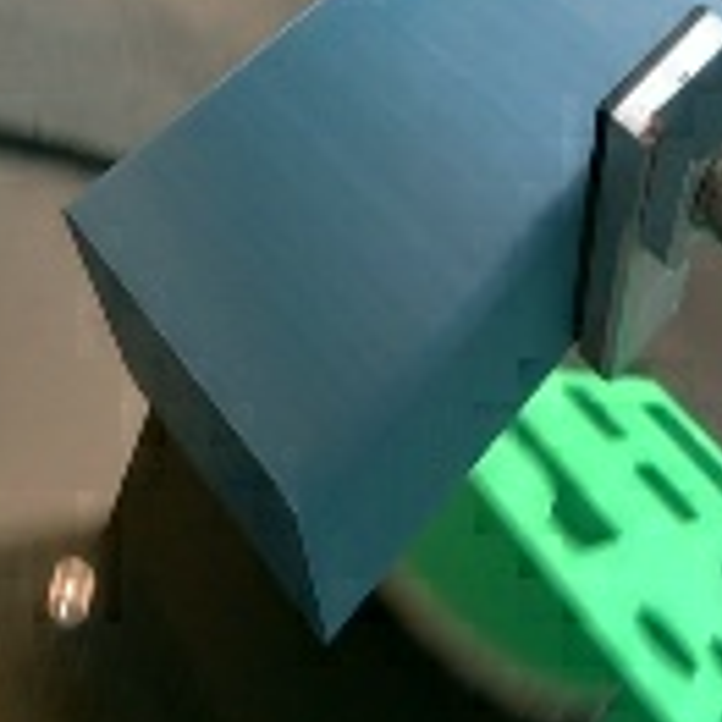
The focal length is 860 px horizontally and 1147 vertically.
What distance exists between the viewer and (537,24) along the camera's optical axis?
12.4 cm

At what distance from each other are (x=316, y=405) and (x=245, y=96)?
41 mm

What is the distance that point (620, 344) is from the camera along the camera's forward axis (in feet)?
0.408

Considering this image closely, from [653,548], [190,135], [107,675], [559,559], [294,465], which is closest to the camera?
[294,465]

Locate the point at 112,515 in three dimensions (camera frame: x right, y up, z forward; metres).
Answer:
(-0.063, -0.030, 0.229)

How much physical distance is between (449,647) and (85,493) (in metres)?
0.121

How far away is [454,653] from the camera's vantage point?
0.165 metres

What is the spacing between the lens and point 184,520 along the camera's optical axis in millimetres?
211

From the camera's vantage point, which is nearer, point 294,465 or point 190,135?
point 294,465

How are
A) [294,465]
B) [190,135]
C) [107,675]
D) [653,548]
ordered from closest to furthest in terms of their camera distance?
[294,465] < [190,135] < [107,675] < [653,548]

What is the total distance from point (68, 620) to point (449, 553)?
10.9 cm

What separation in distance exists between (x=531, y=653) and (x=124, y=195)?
0.164 metres

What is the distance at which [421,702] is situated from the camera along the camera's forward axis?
169 mm

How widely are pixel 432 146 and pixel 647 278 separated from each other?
1.34 inches

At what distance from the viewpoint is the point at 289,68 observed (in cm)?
12.5

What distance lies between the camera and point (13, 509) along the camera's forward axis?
22.6cm

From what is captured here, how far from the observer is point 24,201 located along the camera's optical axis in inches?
13.24

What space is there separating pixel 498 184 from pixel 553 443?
0.662 ft

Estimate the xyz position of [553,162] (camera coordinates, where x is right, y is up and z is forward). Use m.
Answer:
(0.026, 0.020, 0.112)

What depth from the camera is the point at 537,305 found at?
0.116 m

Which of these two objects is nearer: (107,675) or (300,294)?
(300,294)

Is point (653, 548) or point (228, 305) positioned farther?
point (653, 548)

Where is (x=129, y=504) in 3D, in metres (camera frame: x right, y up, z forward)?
(-0.058, -0.027, 0.225)
